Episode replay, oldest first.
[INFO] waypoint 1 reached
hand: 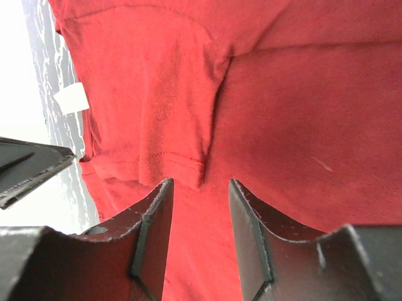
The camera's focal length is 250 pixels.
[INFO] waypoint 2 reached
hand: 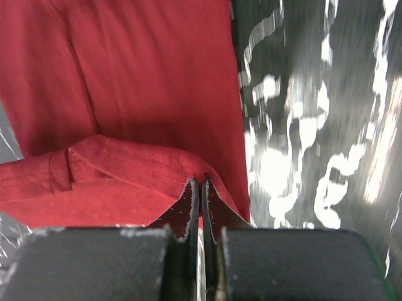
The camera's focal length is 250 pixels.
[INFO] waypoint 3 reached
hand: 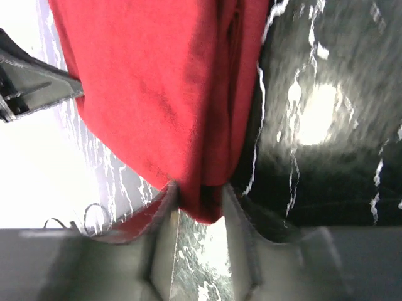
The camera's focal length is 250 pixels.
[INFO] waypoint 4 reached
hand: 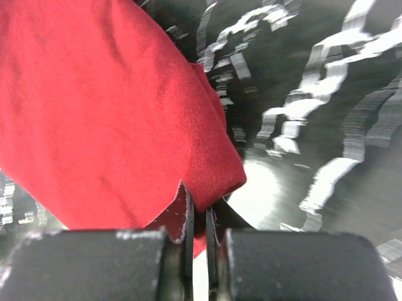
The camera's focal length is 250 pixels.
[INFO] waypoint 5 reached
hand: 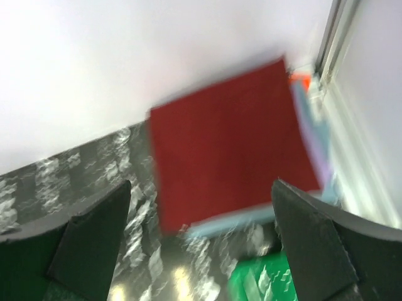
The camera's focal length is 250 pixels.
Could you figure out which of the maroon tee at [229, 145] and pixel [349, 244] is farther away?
The maroon tee at [229, 145] is the farther one.
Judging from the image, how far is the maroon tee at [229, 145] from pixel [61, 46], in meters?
Approximately 0.268 metres.
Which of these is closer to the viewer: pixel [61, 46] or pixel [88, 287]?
It's pixel [88, 287].
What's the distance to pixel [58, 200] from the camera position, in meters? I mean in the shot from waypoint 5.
0.566 metres, roughly.
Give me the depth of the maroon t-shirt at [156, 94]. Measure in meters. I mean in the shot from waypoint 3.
That's 0.155 metres.
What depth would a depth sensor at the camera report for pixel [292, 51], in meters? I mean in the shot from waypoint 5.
Somewhere near 0.423 metres.
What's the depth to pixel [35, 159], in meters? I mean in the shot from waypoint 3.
Its depth is about 0.701 metres.
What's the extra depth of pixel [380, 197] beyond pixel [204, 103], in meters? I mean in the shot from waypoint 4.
0.040 metres farther.
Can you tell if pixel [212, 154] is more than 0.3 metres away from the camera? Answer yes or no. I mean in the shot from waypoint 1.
no
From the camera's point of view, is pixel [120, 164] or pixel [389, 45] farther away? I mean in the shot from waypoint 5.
Pixel [120, 164], it's more distant.
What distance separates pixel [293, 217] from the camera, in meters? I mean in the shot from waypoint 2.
Approximately 0.233 metres.
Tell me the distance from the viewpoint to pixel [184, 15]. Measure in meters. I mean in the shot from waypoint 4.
About 0.173 metres.
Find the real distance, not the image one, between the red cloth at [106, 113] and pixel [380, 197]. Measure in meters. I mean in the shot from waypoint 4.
Somewhere around 0.207 metres.
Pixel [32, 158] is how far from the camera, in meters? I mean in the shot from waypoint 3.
0.696 metres.
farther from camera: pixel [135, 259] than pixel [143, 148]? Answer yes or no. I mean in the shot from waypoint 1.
no
